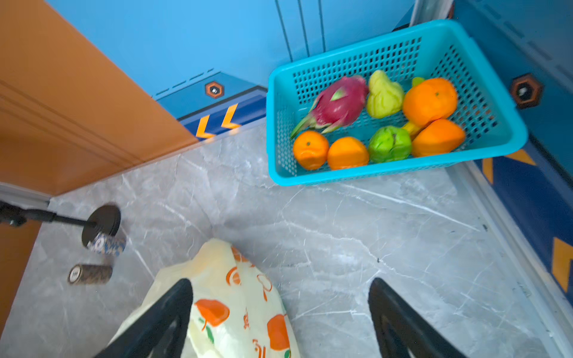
**Would the fingers be to the left of the pale yellow plastic bag near (239, 325) in this picture? Return JSON.**
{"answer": false}

**I'm trying to figure out the layout here. Is the pink dragon fruit near (339, 103) on the left or the right of the pale yellow plastic bag near (239, 325) in the photo? Return JSON.**
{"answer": "right"}

**with the orange near (311, 143) as reference, is the pale yellow plastic bag near (239, 325) up or down in the image
Return JSON.**
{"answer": "down"}

**Please state whether the pink dragon fruit near (339, 103) is down or up from the pale yellow plastic bag near (239, 325) in the image frame. Return JSON.**
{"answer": "up"}

